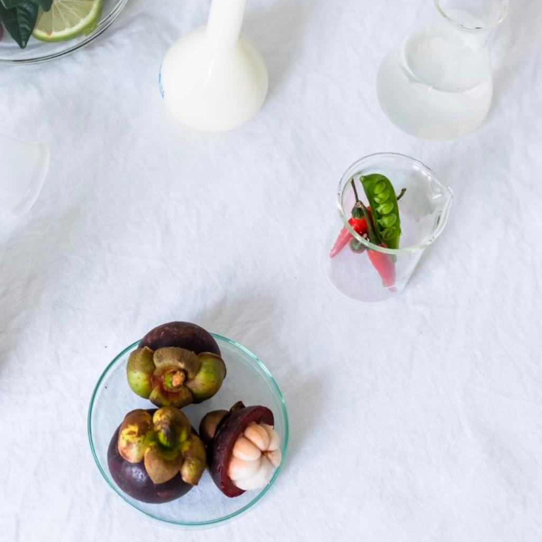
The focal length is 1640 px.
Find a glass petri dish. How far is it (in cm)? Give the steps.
Position in the image: (232, 390)
Edges: (90, 446), (286, 420)
Size in the image = √((286 − 90)² + (446 − 420)²) = 198 px
True size ≈ 10.6 cm
Distance from the camera = focal length × true size ÷ size in the image = 1640 × 10.6 ÷ 198 = 87.8 cm
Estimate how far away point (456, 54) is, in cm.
94.2
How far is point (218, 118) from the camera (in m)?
0.956
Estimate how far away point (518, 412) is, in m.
0.899
